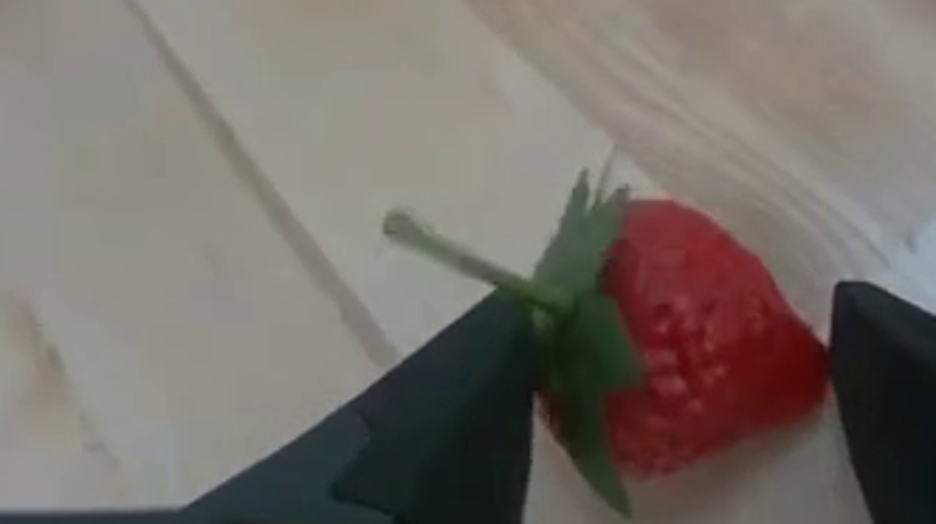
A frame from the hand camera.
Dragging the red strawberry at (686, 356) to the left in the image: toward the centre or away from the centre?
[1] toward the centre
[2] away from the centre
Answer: 1
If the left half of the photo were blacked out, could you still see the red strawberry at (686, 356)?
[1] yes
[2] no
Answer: 1
